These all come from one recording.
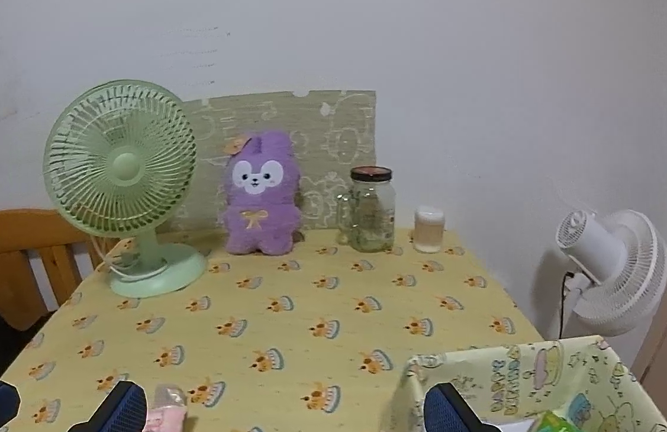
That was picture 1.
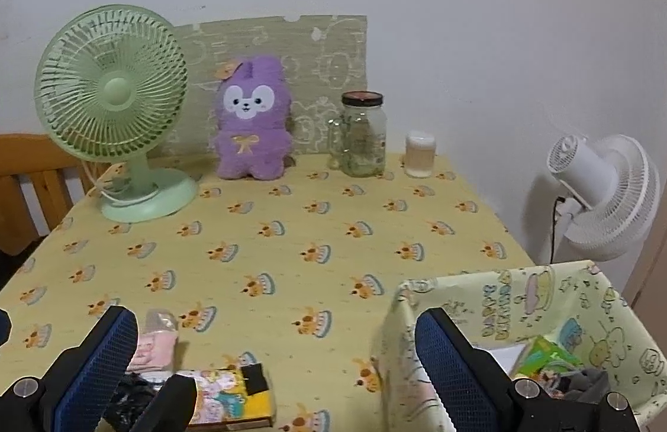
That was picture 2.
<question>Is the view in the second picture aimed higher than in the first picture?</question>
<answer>no</answer>
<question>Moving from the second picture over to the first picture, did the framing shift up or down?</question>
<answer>up</answer>
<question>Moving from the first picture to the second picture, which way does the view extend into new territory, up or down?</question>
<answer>down</answer>
